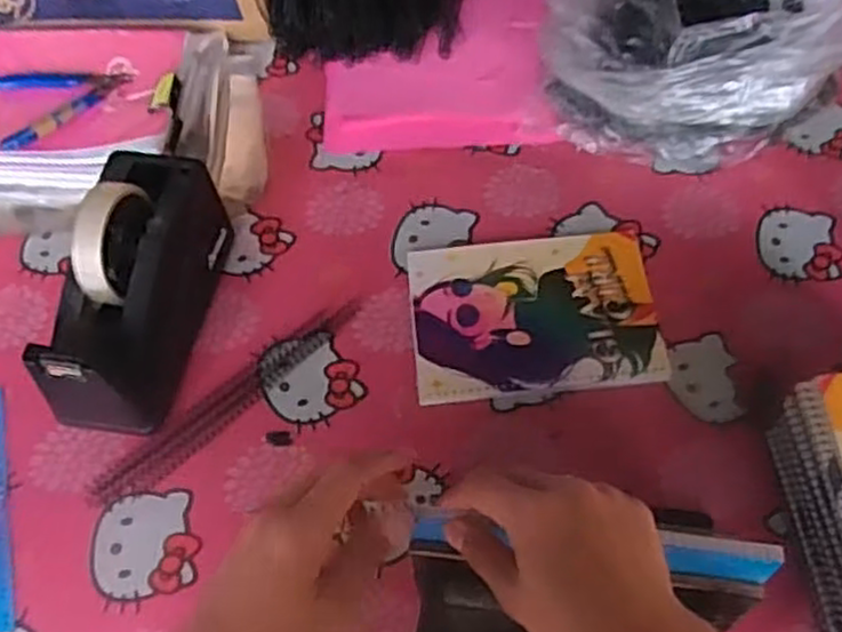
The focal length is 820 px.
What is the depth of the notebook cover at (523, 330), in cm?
66.8
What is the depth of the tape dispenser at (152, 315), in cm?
60.8
